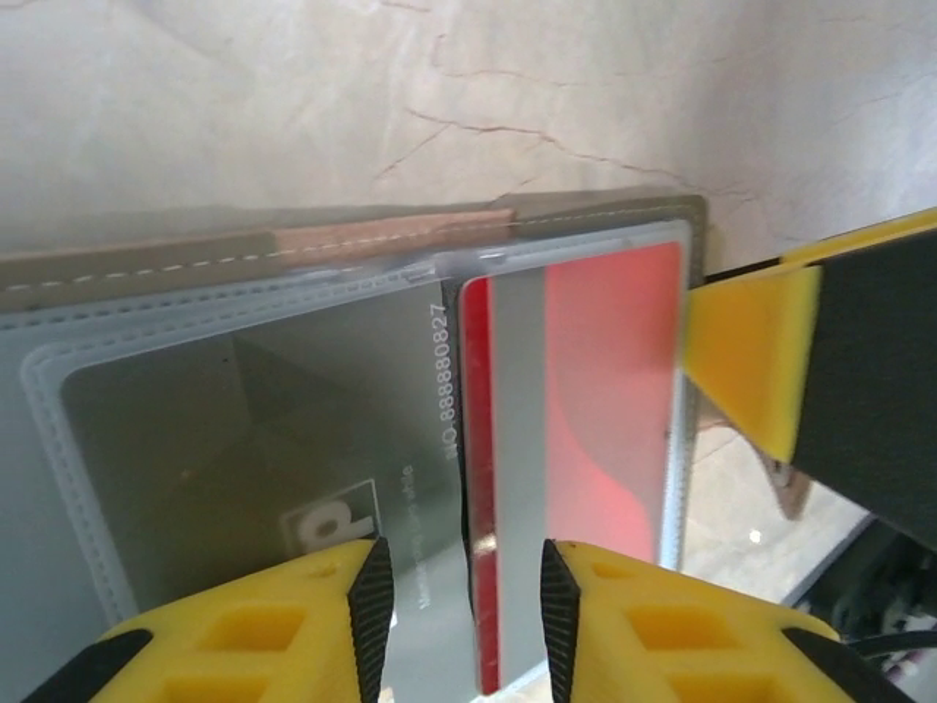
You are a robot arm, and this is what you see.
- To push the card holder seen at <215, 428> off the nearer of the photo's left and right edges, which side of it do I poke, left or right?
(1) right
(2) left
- 1
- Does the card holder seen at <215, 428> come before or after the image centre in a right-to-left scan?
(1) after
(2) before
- 1
